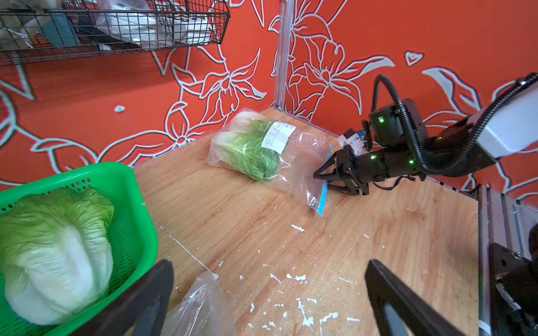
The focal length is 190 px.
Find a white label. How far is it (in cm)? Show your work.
Location: (277, 135)
Edges: (268, 130), (287, 141)
Size in the image = sqrt((287 - 268)**2 + (141 - 130)**2) = 22 px
Real size ~ 5.4 cm
Distance = focal length * real size / size in the image = 190 * 5.4 / 22 = 46.6 cm
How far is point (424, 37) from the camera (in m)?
0.48
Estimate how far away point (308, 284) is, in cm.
31.2
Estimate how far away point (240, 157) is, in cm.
44.3
